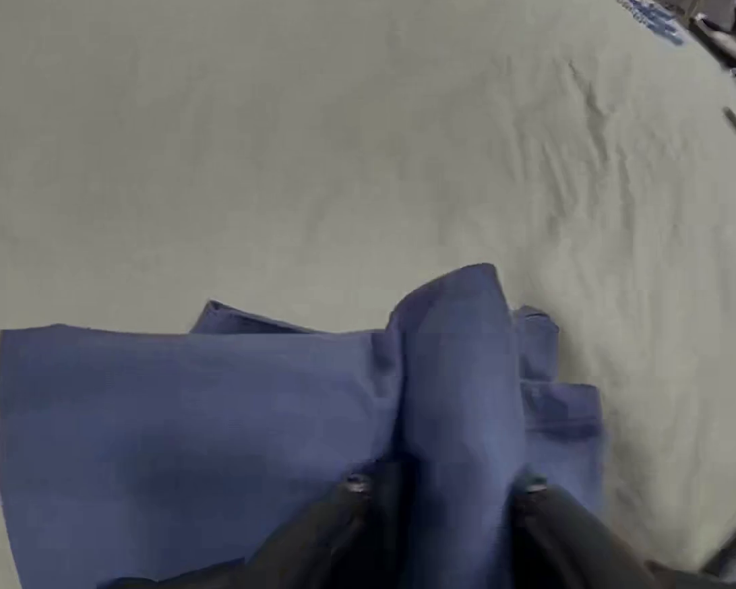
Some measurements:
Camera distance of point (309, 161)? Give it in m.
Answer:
0.210
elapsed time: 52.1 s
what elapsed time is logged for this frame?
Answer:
The logged elapsed time is 52.1 s.
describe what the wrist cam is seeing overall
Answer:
A dark blue piece of fabric, partly folded with a raised ridge, lies on a pale, slightly wrinkled sheet. Dark, blurry gripper fingers reach in from the bottom edge on either side of the ridge. A bit of blue-and-white pattern and some dark objects show in the top right corner.
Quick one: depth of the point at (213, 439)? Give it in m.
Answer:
0.101
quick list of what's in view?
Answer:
blue fabric, pale sheet, dark gripper fingers, dark items at the right edge
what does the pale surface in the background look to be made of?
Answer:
Wrinkled fabric
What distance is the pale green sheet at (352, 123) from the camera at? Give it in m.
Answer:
0.226
